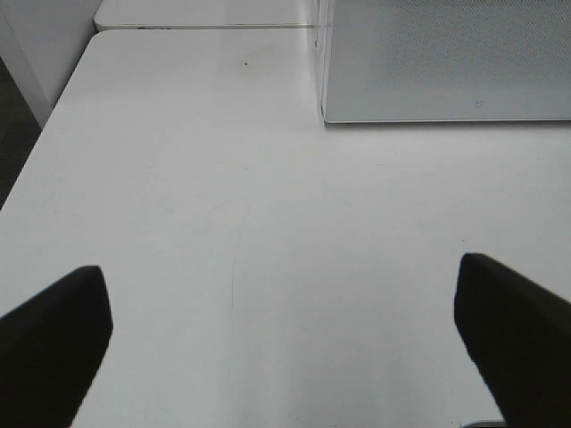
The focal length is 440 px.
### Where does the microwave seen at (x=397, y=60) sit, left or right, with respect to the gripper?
Right

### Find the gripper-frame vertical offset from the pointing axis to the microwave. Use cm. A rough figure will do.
4 centimetres up

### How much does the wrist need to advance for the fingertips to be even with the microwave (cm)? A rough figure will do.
38 centimetres

